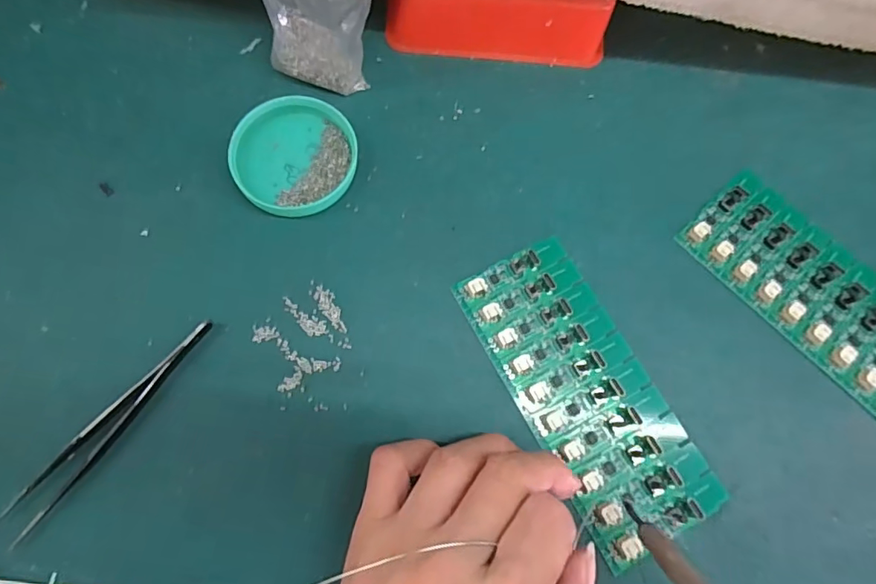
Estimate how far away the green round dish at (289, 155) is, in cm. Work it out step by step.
Edge pixels: (227, 156), (358, 156)
Real size: about 7.0 cm
Size in the image = 358 - 227 = 131 px
Focal length: about 510 px
Distance = focal length * real size / size in the image = 510 * 7.0 / 131 = 27.3 cm
